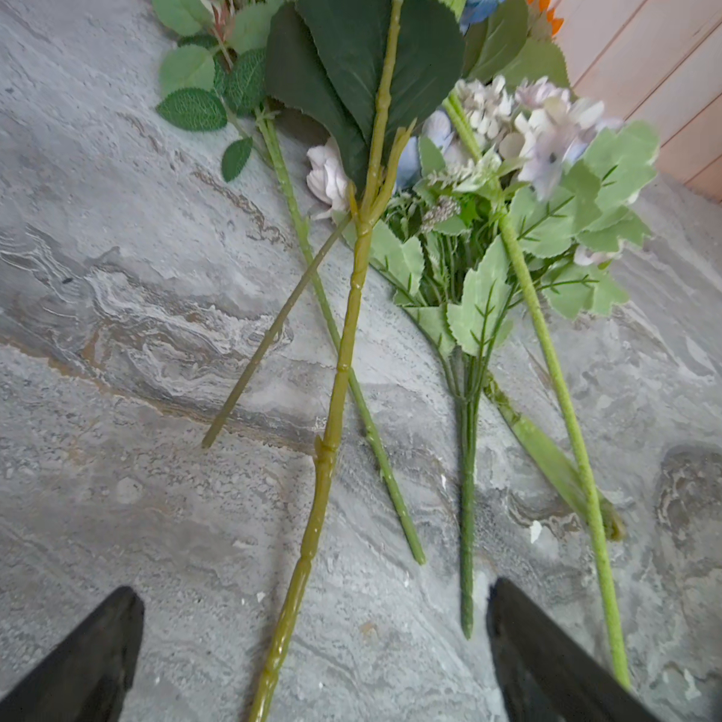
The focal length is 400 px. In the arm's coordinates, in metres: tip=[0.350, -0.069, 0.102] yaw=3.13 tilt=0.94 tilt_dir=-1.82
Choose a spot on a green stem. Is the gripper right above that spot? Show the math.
Green stem: pixel (265, 126)
Spot straight below the gripper: (242, 592)
Gap right in the picture: about -0.007 m, after correcting for the viewing angle (in raw pixels, the point is right of the landing spot)
Gap up in the picture: about 0.239 m
Picture right, in the arm's axes = (cos(yaw), sin(yaw)) = (cos(3.13), sin(3.13)) = (-1.000, 0.012)
Picture up, in the arm's axes = (-sin(yaw), cos(yaw)) = (-0.012, -1.000)
Move = gap right * picture right + gap up * picture up = -0.007 * (-1.000, 0.012) + 0.239 * (-0.012, -1.000) = (0.004, -0.239) m
Target = tip + move = (0.350, -0.069) + (0.004, -0.239) = (0.354, -0.308) m
Distance to move = sqrt(0.004^2 + (-0.239)^2) = 0.239 m
Lined up (within 0.02 m)? 0.239 >= 0.02, so no
